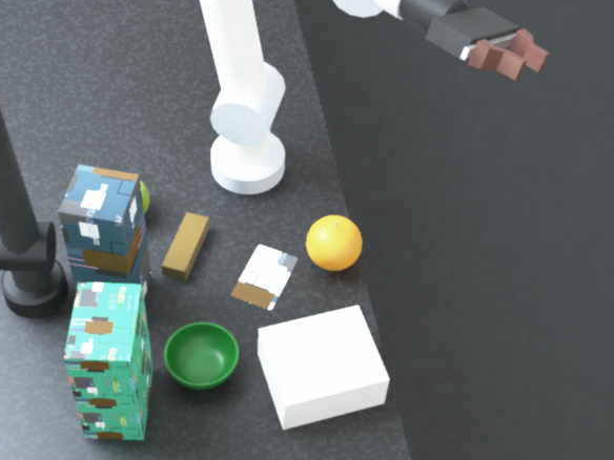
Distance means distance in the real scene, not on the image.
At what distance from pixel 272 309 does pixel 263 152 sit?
213mm

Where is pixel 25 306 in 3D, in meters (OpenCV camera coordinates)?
(-0.323, 0.088, 1.150)

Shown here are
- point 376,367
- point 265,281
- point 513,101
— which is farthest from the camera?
point 513,101

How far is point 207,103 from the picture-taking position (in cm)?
141.3

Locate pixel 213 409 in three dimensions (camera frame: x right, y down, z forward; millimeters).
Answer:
(-103, 199, 1112)

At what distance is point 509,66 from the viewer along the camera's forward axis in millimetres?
1070

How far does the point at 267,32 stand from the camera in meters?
1.516

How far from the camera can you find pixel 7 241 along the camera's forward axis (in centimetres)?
107.4

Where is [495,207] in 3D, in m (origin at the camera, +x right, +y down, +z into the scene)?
(0.404, -0.048, 2.141)

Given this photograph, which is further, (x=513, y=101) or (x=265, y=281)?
(x=513, y=101)

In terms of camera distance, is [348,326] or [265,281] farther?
[265,281]

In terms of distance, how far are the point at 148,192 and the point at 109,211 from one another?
0.223 metres

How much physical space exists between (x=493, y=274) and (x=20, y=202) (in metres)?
1.211

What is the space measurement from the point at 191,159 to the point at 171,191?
0.063m

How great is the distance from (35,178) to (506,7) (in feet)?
5.276

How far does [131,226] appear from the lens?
108.0 cm

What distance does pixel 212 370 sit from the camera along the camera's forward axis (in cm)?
113.8

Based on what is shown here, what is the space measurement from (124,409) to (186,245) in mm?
261

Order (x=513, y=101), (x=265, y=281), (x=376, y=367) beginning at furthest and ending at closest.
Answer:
(x=513, y=101)
(x=265, y=281)
(x=376, y=367)

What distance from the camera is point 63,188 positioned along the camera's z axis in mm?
1301

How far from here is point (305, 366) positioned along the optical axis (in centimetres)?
108.9

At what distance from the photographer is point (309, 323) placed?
1.124 meters
